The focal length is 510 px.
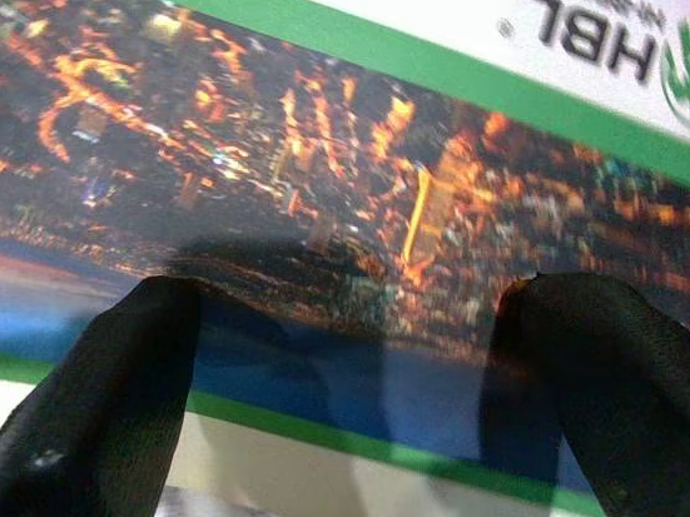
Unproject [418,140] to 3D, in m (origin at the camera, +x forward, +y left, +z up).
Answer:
(0.100, -0.015, 0.023)

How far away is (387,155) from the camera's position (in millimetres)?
100

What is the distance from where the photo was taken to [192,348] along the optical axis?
0.090m

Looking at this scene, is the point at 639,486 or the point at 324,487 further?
the point at 324,487

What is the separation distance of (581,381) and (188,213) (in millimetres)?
75

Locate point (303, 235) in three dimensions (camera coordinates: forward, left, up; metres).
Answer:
(0.099, 0.008, 0.004)

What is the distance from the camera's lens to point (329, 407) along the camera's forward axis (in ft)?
0.327

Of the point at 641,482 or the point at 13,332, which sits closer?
the point at 641,482

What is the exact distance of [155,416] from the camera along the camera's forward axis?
0.074 meters

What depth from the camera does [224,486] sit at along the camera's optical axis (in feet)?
0.322

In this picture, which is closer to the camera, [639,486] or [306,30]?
[639,486]

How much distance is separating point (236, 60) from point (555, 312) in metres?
0.075

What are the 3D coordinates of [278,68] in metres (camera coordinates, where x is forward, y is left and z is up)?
(0.098, 0.013, 0.037)

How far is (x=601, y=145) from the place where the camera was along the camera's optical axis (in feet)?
0.341

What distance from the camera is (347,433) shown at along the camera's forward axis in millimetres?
100

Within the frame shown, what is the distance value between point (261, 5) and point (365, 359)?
2.87 inches

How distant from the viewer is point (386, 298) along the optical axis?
0.329 feet

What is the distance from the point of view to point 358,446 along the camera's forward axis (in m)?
0.100

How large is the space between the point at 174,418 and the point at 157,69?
0.065m

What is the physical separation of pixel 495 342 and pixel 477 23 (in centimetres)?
6.4

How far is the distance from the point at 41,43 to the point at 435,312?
9.2 centimetres
